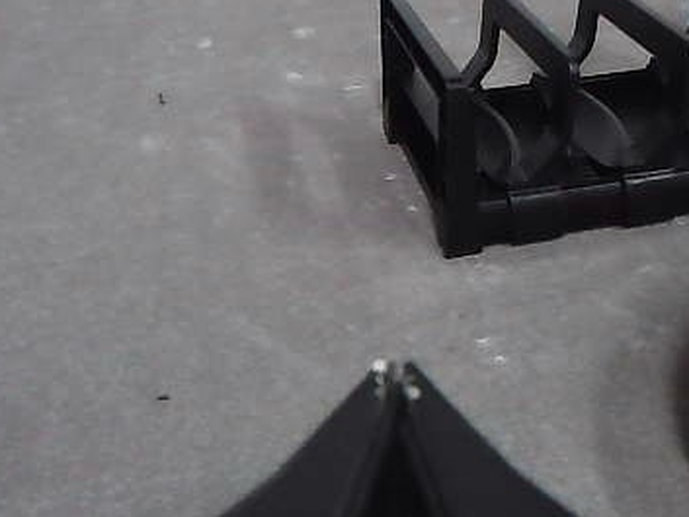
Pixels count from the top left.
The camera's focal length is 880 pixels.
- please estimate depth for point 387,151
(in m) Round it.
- 0.44 m.
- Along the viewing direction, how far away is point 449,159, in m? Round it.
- 0.34 m.
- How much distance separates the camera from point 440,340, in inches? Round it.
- 13 in.
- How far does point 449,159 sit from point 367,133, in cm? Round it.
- 12 cm.
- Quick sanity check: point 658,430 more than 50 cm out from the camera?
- No.
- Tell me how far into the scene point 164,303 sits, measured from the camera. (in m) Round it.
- 0.35 m.
